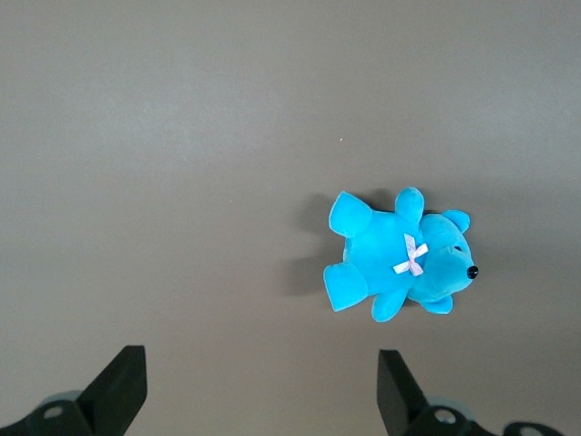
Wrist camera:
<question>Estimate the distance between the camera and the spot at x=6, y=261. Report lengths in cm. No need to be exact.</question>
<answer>57 cm</answer>
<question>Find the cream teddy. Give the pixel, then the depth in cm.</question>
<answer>I don't see any cream teddy in this image.</answer>
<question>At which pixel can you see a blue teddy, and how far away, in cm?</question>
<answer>x=398, y=263, 49 cm</answer>
